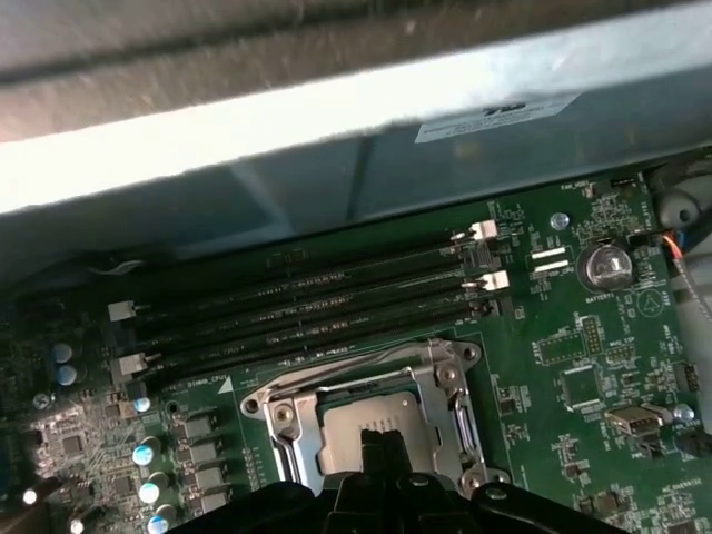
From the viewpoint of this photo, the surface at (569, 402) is 19.0 cm away.
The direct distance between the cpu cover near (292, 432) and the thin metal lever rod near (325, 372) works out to 2.8 cm.
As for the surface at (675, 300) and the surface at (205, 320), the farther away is the surface at (675, 300).
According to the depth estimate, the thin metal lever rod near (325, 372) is 18.2 cm from the camera.
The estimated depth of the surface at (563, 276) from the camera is 19.2 cm.
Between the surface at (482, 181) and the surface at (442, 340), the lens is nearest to the surface at (482, 181).
